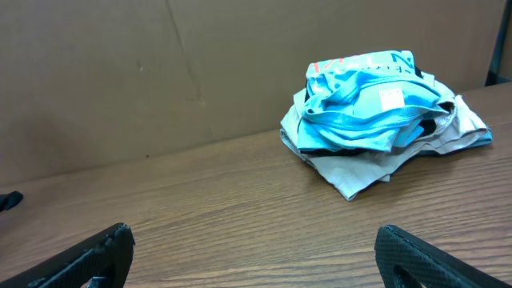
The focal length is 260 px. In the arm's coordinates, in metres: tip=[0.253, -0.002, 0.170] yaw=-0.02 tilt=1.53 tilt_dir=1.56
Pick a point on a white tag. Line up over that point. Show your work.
White tag: at (392, 95)
Spot straight below the gripper: below the image
Offset right in the image: about 0.166 m
Offset up in the image: about 0.251 m
Image right, in the arm's axes = (cos(yaw), sin(yaw)) = (cos(-0.02), sin(-0.02)) = (1.000, -0.020)
Image up, in the arm's axes = (-sin(yaw), cos(yaw)) = (0.020, 1.000)
Move = offset right * image right + offset up * image up = 0.166 * (1.000, -0.020) + 0.251 * (0.020, 1.000) = (0.171, 0.248) m
Target = tip + move = (0.253, -0.002) + (0.171, 0.248) = (0.424, 0.246) m
Length of the move = sqrt(0.171^2 + 0.248^2) = 0.301 m
Lined up already (within 0.02 m)? 0.301 >= 0.02, so no
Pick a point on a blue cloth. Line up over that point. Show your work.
Blue cloth: at (365, 101)
Spot straight below the gripper: below the image
Offset right in the image: about 0.136 m
Offset up in the image: about 0.262 m
Image right, in the arm's axes = (cos(yaw), sin(yaw)) = (cos(-0.02), sin(-0.02)) = (1.000, -0.020)
Image up, in the arm's axes = (-sin(yaw), cos(yaw)) = (0.020, 1.000)
Move = offset right * image right + offset up * image up = 0.136 * (1.000, -0.020) + 0.262 * (0.020, 1.000) = (0.141, 0.259) m
Target = tip + move = (0.253, -0.002) + (0.141, 0.259) = (0.394, 0.257) m
Length of the move = sqrt(0.141^2 + 0.259^2) = 0.295 m
Lined up already (within 0.02 m)? 0.295 >= 0.02, so no
